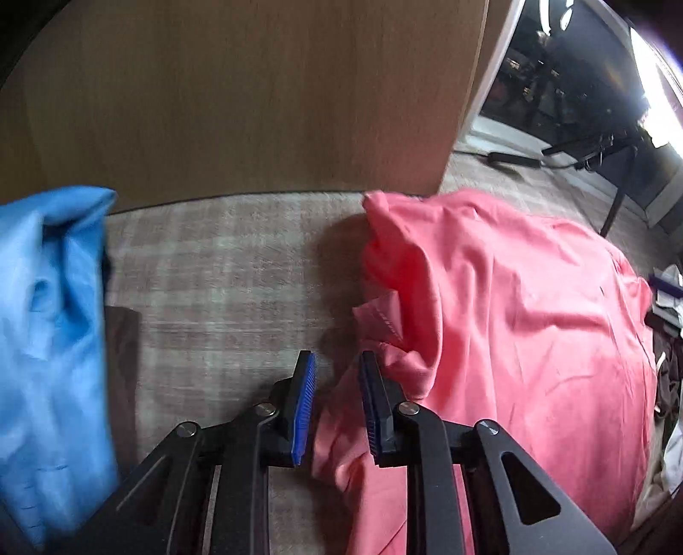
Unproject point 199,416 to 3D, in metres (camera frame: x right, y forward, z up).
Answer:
(-0.075, 0.117, -0.068)

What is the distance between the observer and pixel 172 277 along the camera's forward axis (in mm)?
148

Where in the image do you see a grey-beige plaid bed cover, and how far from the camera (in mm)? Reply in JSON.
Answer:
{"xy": [222, 273], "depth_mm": 154}

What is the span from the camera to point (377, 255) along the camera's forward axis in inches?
5.88

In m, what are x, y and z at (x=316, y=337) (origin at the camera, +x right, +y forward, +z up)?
(-0.012, 0.144, -0.026)

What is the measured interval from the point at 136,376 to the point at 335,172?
18.0 cm

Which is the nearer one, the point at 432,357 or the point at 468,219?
the point at 432,357

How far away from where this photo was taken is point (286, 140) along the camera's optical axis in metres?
0.138

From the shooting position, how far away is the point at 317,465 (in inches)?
4.22

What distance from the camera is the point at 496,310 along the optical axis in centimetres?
14.9

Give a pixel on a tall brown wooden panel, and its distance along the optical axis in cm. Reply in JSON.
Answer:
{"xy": [239, 98], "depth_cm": 11.0}

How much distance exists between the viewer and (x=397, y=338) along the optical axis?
0.122 meters

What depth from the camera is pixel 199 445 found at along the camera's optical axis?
61 millimetres

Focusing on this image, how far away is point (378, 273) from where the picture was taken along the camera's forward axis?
0.145 m

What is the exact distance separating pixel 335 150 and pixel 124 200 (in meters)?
0.170

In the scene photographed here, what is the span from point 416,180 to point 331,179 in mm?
61

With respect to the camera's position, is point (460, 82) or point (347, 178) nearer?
point (460, 82)

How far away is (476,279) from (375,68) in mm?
134

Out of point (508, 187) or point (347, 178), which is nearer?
point (347, 178)
